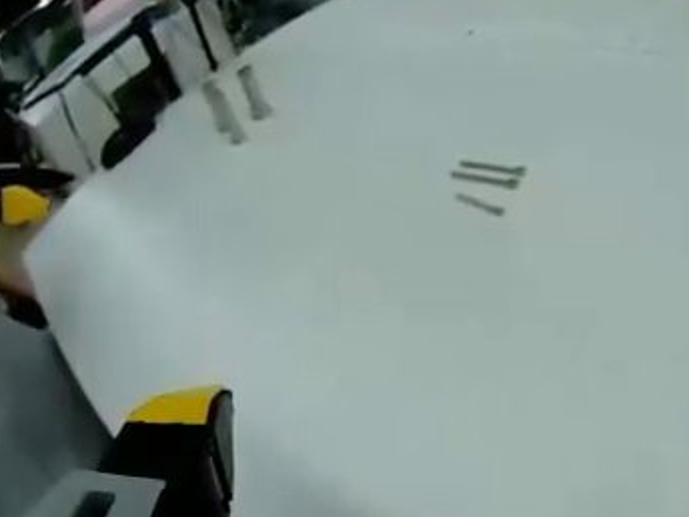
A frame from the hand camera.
1. Of the two, pixel column 653, row 33 and pixel column 521, row 497, which is closest to the camera? Tell me briefly.
Pixel column 521, row 497 is closest.
2. What is the distance between the camera and pixel column 263, row 117? Tell me briefly.
Around 490 mm.
3. Range to pixel column 681, row 197? Tell me briefly.
I'd estimate 212 mm.
4. How far does the camera sit from pixel column 393, row 487? Tell me briefly.
The camera is 177 mm from pixel column 393, row 487.
5. please estimate depth for pixel column 205, row 169
Tell me briefly.
About 453 mm from the camera.
6. What's the 3D distance pixel column 415, row 81 to pixel column 263, row 117? Tell me briefly.
Estimated: 187 mm.
7. What's the range from the camera to pixel column 415, row 81? Tell me briefly.
Depth: 434 mm.
